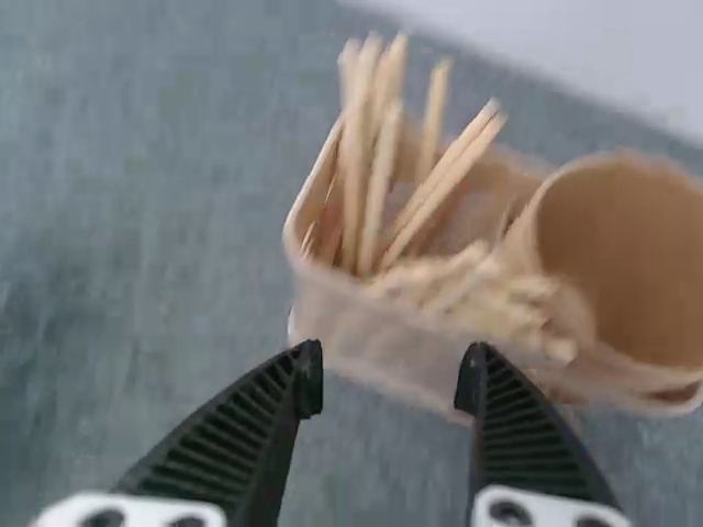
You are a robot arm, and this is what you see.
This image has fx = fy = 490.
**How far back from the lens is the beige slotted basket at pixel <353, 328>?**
Roughly 20.2cm

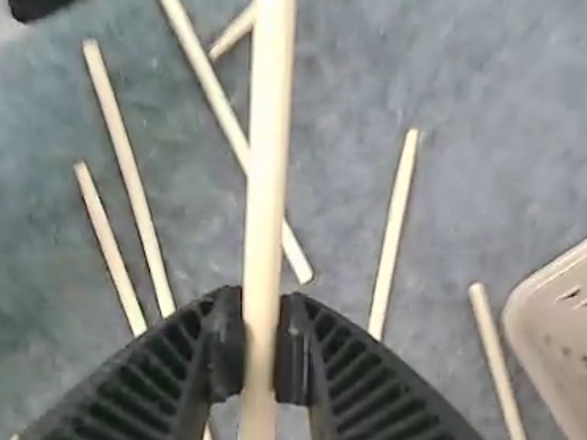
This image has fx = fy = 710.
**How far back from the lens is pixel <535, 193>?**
Roughly 29.8cm

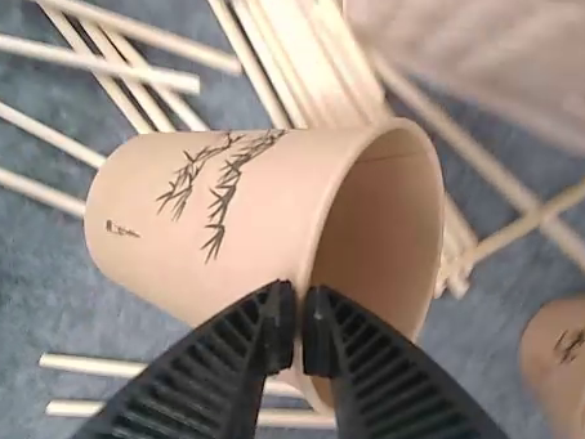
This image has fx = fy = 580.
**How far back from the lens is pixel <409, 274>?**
Roughly 19.9cm

